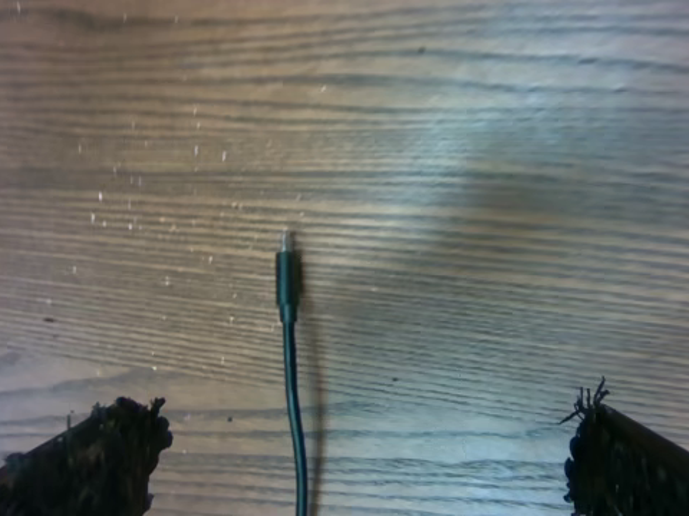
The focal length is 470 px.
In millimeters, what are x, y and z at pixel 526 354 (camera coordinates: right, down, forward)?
(65, 35, 163)

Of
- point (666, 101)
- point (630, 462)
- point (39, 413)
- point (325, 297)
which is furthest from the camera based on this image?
point (39, 413)

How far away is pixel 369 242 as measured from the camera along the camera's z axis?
0.17m

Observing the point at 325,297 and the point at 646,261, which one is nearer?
the point at 646,261

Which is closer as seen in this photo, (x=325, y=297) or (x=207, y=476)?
(x=325, y=297)

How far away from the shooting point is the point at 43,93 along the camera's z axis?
0.688ft

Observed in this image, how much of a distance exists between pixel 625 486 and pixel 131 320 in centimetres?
20.0

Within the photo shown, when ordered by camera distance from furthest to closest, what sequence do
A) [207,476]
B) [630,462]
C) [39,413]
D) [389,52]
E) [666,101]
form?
1. [39,413]
2. [207,476]
3. [389,52]
4. [666,101]
5. [630,462]

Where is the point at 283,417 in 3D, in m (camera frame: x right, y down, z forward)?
(-0.025, 0.068, 0.199)

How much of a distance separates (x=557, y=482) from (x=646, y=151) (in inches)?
4.77

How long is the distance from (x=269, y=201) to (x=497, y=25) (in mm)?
102

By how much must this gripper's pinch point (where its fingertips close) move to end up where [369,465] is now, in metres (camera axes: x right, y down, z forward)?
(0.005, 0.050, 0.095)

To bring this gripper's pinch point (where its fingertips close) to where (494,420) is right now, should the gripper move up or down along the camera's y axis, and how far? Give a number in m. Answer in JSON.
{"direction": "down", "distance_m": 0.026}

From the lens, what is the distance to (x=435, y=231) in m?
0.17

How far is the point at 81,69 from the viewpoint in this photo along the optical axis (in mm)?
202

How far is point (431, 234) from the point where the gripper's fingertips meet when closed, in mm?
88

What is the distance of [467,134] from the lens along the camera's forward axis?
158 mm

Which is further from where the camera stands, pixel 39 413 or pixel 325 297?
pixel 39 413

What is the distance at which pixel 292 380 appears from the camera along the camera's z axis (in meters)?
0.19

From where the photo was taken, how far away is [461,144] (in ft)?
0.52

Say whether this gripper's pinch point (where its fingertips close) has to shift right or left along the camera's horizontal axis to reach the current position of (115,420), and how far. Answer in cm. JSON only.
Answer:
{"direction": "left", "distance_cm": 4.5}

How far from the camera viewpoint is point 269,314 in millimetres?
193

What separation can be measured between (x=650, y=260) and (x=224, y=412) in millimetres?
178

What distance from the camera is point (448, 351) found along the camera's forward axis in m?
0.17

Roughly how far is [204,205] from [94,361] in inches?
3.89

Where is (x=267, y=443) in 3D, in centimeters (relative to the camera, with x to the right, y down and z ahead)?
(-3.3, 8.0, 20.3)

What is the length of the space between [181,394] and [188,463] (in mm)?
34
